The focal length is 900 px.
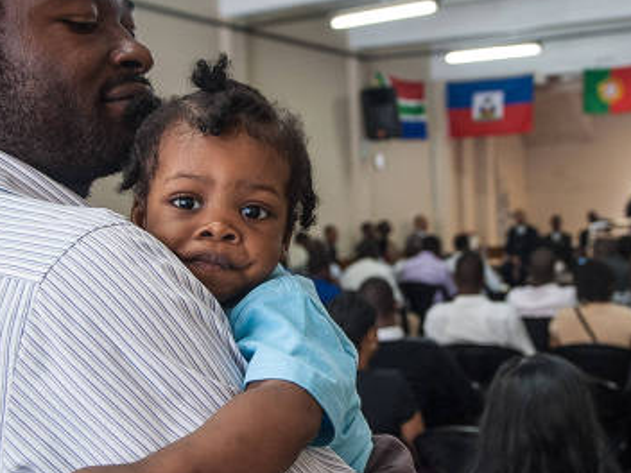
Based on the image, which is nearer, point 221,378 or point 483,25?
point 221,378

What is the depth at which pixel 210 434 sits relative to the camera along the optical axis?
27.6 inches

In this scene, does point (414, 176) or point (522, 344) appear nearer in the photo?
point (522, 344)

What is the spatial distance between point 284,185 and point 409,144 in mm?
13196

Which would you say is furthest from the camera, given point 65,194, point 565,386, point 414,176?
point 414,176

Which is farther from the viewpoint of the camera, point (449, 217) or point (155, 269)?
point (449, 217)

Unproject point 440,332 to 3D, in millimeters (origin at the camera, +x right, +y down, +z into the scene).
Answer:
(721, 553, 5125)

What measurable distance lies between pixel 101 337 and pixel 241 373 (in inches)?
5.7

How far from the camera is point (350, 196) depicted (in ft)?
41.0

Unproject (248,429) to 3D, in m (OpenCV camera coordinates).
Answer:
(-0.05, 0.15, 0.71)

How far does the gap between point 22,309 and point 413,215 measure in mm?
13539

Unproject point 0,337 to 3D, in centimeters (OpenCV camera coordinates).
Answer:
(-25, 8, 73)

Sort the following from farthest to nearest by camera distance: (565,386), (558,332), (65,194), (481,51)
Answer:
(481,51)
(558,332)
(565,386)
(65,194)

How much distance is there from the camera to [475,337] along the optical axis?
5.03m

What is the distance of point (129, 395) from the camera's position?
71 centimetres

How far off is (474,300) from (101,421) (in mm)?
4495

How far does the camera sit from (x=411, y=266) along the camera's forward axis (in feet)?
28.6

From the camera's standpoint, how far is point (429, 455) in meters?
3.27

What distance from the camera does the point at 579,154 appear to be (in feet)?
66.1

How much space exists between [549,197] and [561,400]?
19353 millimetres

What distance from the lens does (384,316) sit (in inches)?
174

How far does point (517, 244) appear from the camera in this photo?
12630 millimetres

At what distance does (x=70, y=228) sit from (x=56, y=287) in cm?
6
